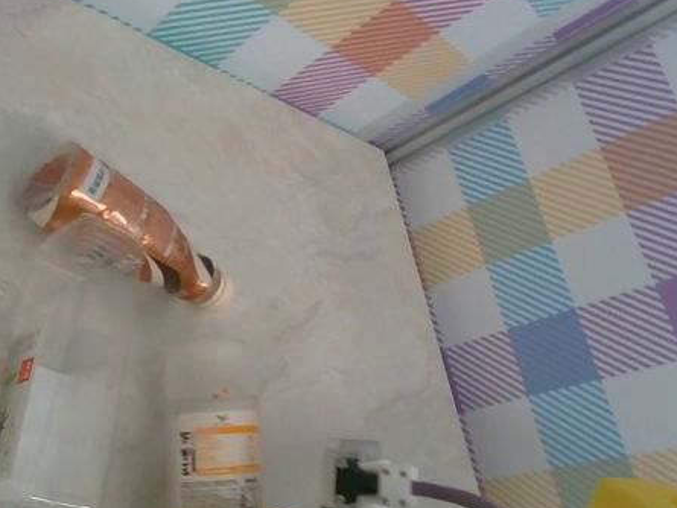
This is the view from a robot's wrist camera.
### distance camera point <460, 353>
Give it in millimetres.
Around 813 millimetres.

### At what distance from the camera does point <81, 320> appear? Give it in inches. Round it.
Estimated at 15 inches.

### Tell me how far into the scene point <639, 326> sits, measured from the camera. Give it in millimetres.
About 700 millimetres.

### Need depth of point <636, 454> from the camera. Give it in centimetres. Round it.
It's about 68 centimetres away.

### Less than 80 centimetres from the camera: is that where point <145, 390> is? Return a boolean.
true

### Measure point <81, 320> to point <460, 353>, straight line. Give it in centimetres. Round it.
Roughly 56 centimetres.

